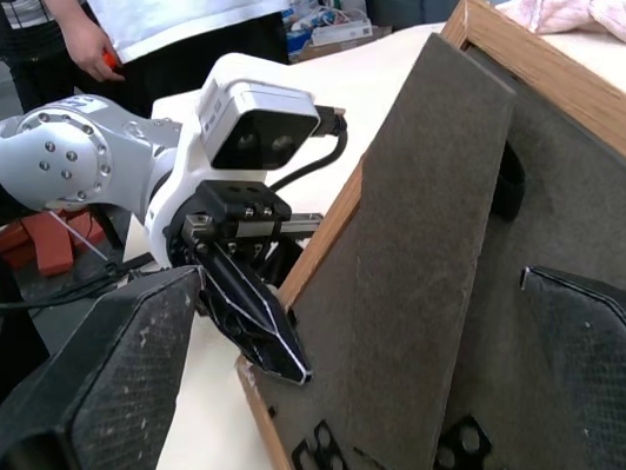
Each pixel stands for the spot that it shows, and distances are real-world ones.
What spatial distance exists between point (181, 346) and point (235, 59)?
0.437ft

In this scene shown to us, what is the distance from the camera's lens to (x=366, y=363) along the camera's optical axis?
0.135m

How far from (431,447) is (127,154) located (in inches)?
8.29

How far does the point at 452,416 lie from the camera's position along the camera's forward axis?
11.9cm

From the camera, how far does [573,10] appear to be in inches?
22.38

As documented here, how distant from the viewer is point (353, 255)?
15.6cm

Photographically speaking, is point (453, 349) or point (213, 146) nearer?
point (453, 349)

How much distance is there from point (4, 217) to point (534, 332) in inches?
11.74

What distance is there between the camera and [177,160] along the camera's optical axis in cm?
21.3

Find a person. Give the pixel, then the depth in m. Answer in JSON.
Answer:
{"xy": [173, 13], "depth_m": 0.821}

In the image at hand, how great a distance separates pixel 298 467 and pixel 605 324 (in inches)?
5.15

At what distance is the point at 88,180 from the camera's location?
257mm

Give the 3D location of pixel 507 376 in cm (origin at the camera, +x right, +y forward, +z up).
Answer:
(4.6, 10.9, -3.4)

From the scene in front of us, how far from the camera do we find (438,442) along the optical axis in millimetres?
121

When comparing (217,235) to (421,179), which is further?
(217,235)

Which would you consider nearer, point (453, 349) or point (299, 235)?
point (453, 349)

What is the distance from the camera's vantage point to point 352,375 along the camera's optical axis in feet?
0.465

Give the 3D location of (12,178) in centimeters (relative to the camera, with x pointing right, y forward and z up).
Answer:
(-16.5, 26.1, 3.1)
